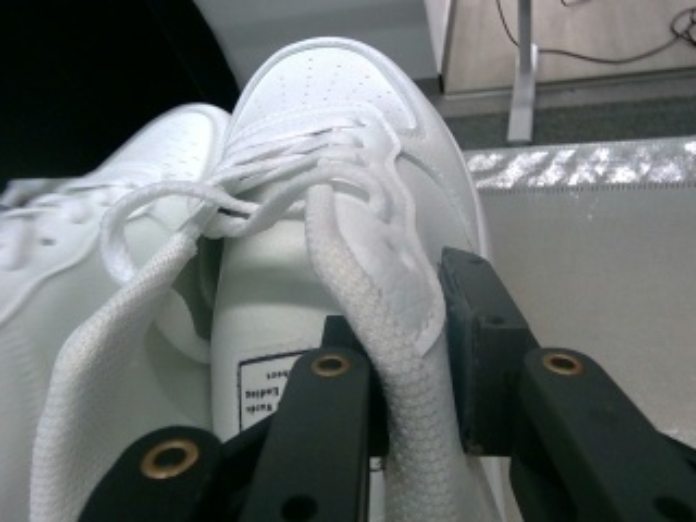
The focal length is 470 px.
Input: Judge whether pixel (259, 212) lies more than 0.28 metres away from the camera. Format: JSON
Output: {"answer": false}
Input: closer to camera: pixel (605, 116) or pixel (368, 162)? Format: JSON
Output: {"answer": "pixel (368, 162)"}
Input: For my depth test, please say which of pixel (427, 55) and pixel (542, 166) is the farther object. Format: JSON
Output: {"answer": "pixel (427, 55)"}
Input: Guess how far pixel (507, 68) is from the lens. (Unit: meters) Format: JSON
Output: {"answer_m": 1.64}
